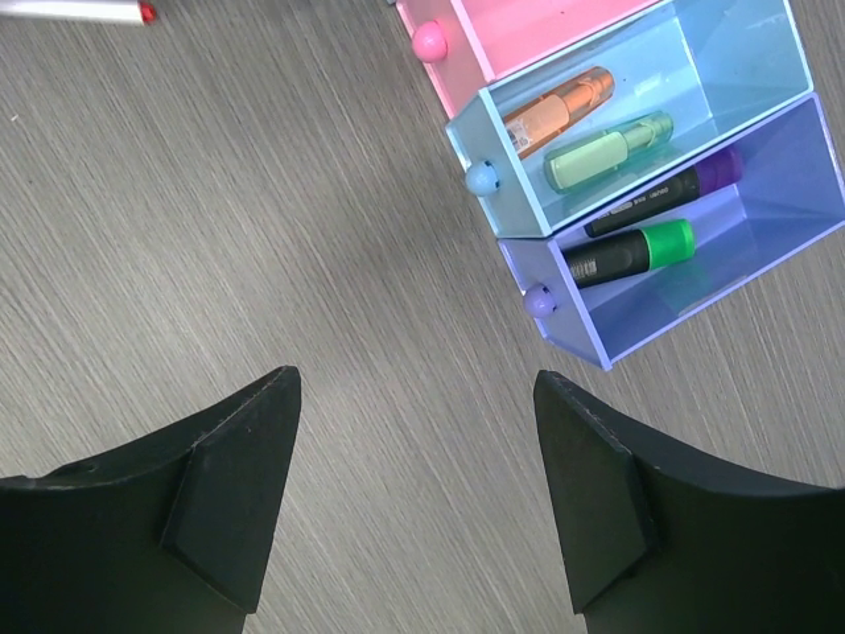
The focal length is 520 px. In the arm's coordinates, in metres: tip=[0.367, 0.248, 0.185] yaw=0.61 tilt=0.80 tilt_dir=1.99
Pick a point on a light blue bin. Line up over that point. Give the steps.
Light blue bin: at (717, 65)
Where the gripper would land: (364, 320)
Gap right in the picture ≈ 0.209 m
Gap up in the picture ≈ 0.155 m
Picture right, in the arm's axes = (cos(yaw), sin(yaw)) = (cos(0.61), sin(0.61)) = (0.820, 0.573)
Picture up, in the arm's axes = (-sin(yaw), cos(yaw)) = (-0.573, 0.820)
Move = gap right × picture right + gap up × picture up = 0.209 × (0.820, 0.573) + 0.155 × (-0.573, 0.820) = (0.083, 0.247) m
New position = tip + move = (0.367, 0.248) + (0.083, 0.247) = (0.450, 0.495) m
Length of the move = √(0.083² + 0.247²) = 0.261 m
Lined up already (within 0.02 m)? 0.261 ≥ 0.02, so no
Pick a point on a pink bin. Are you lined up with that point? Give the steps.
Pink bin: at (470, 42)
Where the gripper would land: (364, 320)
Gap right in the picture ≈ 0.039 m
Gap up in the picture ≈ 0.131 m
Picture right, in the arm's axes = (cos(yaw), sin(yaw)) = (cos(0.61), sin(0.61)) = (0.820, 0.573)
Picture up, in the arm's axes = (-sin(yaw), cos(yaw)) = (-0.573, 0.820)
Move = gap right × picture right + gap up × picture up = 0.039 × (0.820, 0.573) + 0.131 × (-0.573, 0.820) = (-0.043, 0.130) m
New position = tip + move = (0.367, 0.248) + (-0.043, 0.130) = (0.324, 0.378) m
Length of the move = √((-0.043)² + 0.130²) = 0.137 m
Lined up (within 0.02 m)? 0.137 ≥ 0.02, so no
